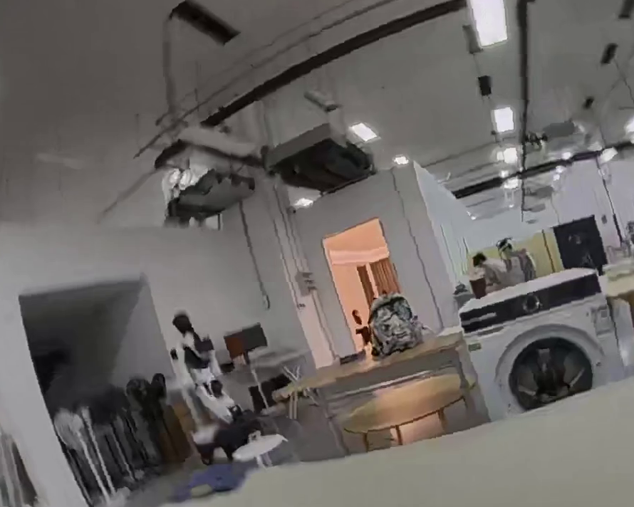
Operator: Please estimate how far point (x=414, y=460) lies from the cover @ (x=516, y=485). Answer in metres. No need to be exact.
Robot: Around 0.4 m
Operator: point (x=479, y=333) or the cover @ (x=516, y=485) nearer to camera
Robot: The cover @ (x=516, y=485)
Operator: Now determine: point (x=414, y=460) or point (x=227, y=290), which is farther from the camera?
Robot: Point (x=227, y=290)
